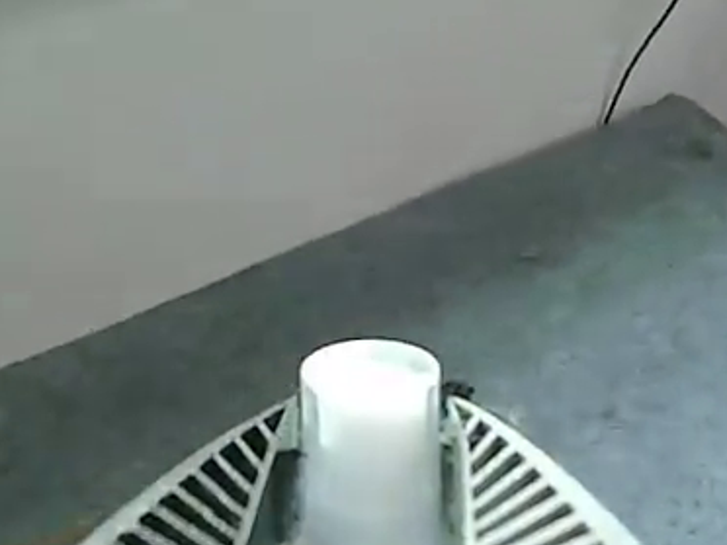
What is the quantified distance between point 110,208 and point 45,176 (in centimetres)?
4.4

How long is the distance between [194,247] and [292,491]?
1.406ft

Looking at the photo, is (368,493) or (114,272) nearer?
(368,493)

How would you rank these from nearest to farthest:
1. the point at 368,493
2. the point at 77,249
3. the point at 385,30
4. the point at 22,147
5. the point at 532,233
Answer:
the point at 368,493 → the point at 22,147 → the point at 77,249 → the point at 385,30 → the point at 532,233

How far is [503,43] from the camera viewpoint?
0.603 m

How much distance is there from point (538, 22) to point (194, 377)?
0.335 meters

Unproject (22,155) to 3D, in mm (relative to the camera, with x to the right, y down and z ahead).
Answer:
(-172, -59, 443)

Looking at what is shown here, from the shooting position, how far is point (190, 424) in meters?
0.478

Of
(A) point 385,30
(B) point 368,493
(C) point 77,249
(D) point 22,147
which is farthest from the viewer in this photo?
(A) point 385,30

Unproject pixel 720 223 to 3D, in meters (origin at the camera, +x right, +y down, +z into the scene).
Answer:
(0.247, -0.034, 0.621)

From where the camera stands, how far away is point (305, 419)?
130 millimetres

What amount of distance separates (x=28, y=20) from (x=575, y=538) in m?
0.386

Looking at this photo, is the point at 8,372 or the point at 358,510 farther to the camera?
the point at 8,372

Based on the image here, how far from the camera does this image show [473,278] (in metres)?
0.574

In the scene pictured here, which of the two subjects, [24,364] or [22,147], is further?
[24,364]

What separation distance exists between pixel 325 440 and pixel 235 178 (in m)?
0.418

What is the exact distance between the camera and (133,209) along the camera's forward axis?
0.500 metres

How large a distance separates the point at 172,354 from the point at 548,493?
434 millimetres

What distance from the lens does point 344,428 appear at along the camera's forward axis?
0.125 m

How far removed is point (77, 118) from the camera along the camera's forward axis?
0.449 metres

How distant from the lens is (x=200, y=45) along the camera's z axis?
1.535 ft

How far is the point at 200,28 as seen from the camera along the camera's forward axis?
0.462 m

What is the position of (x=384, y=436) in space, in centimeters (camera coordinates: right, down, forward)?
(0.3, 2.3, 12.4)
